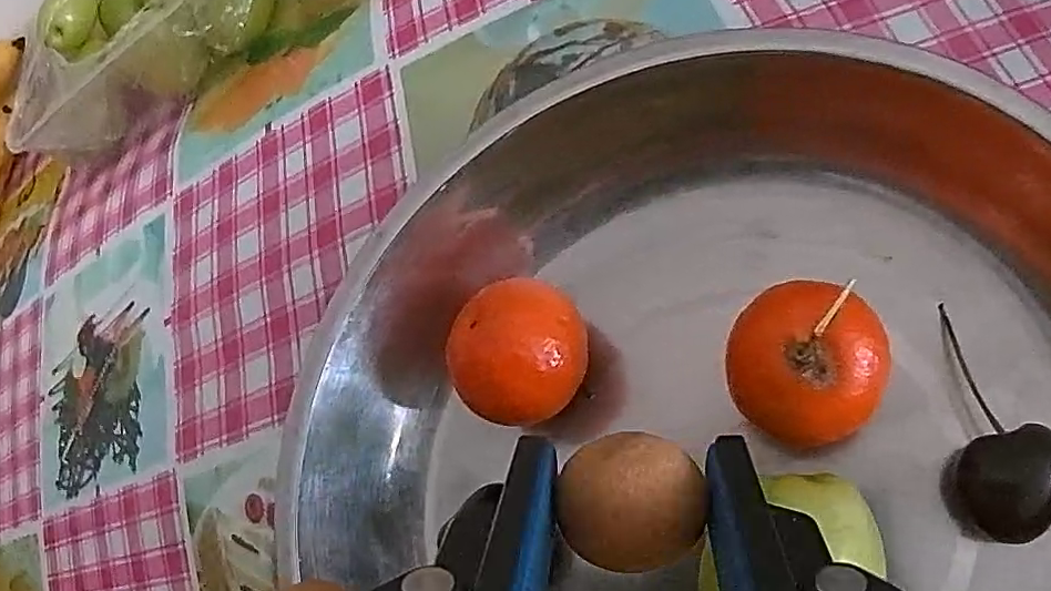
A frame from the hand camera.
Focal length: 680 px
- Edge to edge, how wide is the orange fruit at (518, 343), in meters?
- ~0.034 m
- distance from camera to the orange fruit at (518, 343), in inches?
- ~6.2 in
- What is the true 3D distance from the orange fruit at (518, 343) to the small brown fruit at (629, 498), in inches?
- ~2.3 in
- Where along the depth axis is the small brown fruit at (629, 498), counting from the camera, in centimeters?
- ~10.9 cm
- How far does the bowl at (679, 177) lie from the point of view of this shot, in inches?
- ~7.4 in
